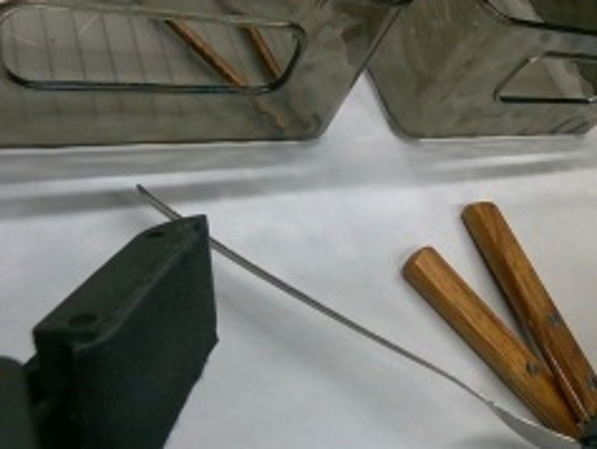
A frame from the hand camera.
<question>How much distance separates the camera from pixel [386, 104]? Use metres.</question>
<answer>Looks like 0.255 metres.</answer>
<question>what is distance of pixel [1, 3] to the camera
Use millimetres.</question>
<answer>Around 137 millimetres.</answer>
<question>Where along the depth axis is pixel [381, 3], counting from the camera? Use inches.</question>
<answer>Approximately 6.7 inches.</answer>
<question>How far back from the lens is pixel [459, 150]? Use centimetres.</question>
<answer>About 26.6 centimetres.</answer>
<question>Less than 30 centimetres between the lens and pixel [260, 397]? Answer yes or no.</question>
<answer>yes</answer>
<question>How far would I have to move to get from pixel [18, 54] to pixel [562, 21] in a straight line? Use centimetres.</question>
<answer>30.1 centimetres</answer>
